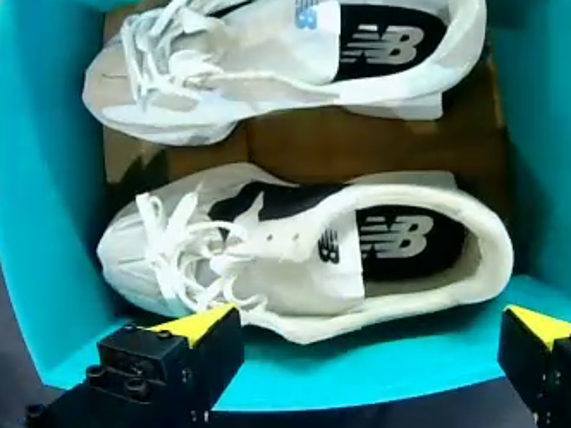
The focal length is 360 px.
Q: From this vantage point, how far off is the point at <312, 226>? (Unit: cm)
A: 18.1cm
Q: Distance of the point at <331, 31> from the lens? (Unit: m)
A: 0.168m
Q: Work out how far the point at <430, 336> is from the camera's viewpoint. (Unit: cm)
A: 19.3cm
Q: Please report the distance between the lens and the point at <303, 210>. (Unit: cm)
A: 19.1cm
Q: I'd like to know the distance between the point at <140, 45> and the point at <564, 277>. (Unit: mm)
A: 313mm
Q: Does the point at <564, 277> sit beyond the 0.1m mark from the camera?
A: yes
